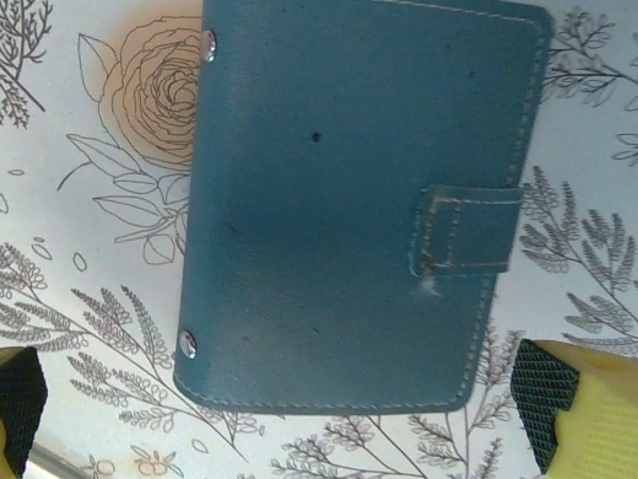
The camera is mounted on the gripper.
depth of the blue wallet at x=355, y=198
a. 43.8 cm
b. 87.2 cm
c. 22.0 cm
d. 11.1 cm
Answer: d
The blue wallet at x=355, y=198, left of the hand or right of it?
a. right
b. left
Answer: a
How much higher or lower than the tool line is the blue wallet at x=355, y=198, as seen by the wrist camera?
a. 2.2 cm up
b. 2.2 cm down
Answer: a
